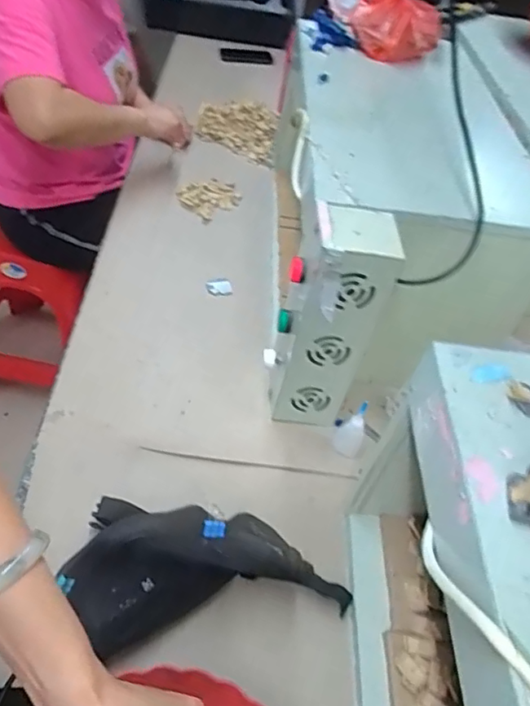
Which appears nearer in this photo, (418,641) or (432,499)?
(432,499)

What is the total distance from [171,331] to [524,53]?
0.878m

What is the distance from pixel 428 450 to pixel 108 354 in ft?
1.642

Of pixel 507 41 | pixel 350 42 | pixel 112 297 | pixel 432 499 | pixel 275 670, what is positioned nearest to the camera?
pixel 432 499

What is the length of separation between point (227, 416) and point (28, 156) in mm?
758

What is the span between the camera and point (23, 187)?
1160mm

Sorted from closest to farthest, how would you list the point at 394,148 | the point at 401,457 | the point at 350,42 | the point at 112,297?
1. the point at 401,457
2. the point at 394,148
3. the point at 112,297
4. the point at 350,42

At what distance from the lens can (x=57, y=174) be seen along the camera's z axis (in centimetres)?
116.6

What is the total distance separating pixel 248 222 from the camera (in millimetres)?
1106

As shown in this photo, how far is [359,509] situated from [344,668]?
187 millimetres

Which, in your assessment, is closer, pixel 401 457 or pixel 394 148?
pixel 401 457

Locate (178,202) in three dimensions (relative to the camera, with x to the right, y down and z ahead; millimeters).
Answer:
(-174, -292, 1106)

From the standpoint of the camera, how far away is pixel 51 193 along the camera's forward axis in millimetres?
1169

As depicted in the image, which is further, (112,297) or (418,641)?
(112,297)

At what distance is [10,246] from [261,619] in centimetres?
107.8

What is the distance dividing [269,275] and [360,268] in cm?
41.1

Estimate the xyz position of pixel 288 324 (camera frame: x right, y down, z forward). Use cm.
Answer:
(2.6, -3.2, 68.0)

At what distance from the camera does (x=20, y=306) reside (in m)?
1.793

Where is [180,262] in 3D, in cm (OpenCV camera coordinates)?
(-15.1, -15.5, 98.1)

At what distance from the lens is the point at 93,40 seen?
109.3 cm

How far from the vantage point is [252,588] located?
587 mm

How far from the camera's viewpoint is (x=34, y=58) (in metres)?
0.900

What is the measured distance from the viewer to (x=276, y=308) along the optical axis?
91.1 centimetres
